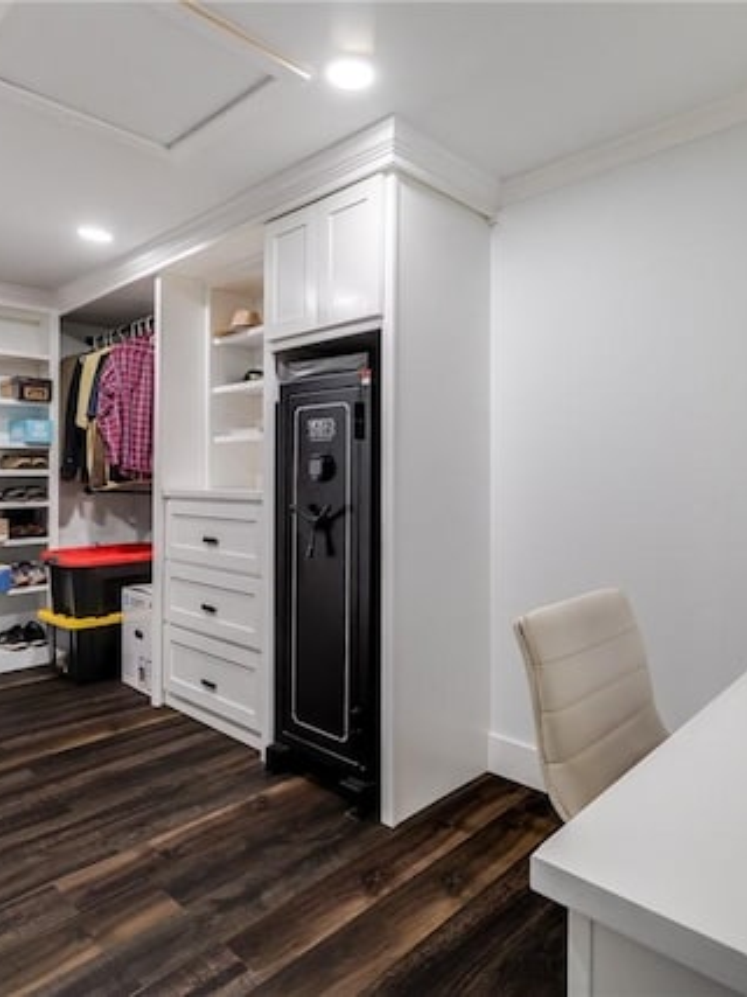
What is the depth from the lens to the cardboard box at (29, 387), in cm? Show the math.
Edges: (0, 386), (52, 392)
Actual size across the view: about 35.1 cm
Size in the image = sqrt((52 - 0)^2 + (392 - 386)^2) = 52 px
Focal length: about 610 px
Distance = focal length * actual size / size in the image = 610 * 35.1 / 52 = 411.8 cm
